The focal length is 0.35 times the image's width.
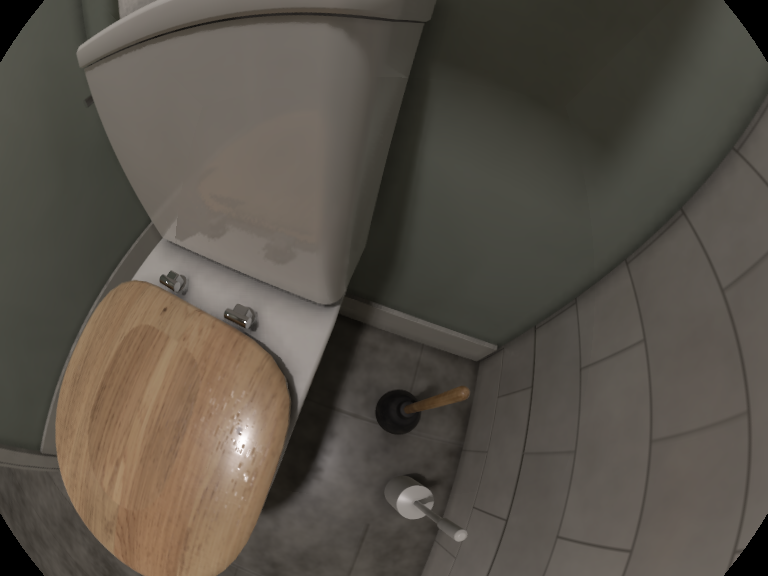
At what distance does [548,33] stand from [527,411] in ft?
2.17

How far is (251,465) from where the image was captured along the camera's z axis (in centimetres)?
23.8

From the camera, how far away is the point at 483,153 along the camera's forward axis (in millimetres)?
316

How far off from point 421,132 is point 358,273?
39.1cm

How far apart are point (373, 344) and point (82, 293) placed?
1023mm

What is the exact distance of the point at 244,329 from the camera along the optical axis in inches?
14.31

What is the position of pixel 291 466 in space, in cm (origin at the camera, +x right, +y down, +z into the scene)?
(-25.3, 48.8, 59.1)

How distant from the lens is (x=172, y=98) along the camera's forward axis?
0.14 metres

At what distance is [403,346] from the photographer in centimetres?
83.3

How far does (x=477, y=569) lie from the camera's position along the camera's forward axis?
319 millimetres

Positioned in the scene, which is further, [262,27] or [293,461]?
[293,461]

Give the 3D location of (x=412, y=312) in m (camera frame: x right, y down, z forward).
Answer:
(0.078, 0.067, 0.730)

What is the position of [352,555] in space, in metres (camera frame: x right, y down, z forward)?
(-0.088, 0.746, 0.478)

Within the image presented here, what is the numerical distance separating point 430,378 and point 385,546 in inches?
21.68

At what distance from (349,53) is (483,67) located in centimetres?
21.1

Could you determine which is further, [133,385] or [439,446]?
[439,446]

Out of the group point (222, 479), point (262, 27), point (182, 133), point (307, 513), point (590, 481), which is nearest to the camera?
point (262, 27)

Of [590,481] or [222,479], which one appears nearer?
[222,479]

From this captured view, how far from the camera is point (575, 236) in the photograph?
36.3 centimetres

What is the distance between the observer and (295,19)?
3.54 inches

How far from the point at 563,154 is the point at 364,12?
31.0 cm

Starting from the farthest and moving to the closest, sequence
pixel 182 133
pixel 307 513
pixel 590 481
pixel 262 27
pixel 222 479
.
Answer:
pixel 307 513
pixel 590 481
pixel 222 479
pixel 182 133
pixel 262 27

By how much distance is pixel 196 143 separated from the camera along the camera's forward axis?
18.4 cm
